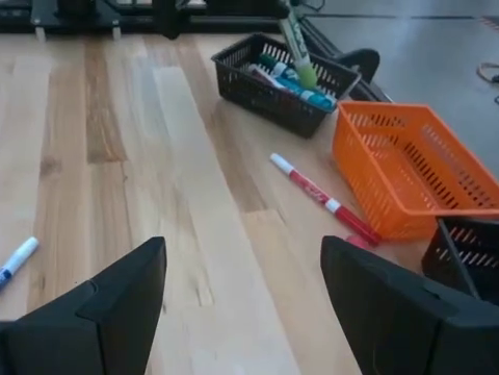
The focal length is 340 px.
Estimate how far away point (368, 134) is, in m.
0.385
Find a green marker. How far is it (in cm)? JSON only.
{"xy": [289, 26], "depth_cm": 33.5}
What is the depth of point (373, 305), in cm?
7.7
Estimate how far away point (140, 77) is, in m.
0.451
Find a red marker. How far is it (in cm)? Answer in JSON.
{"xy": [340, 211], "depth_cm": 31.7}
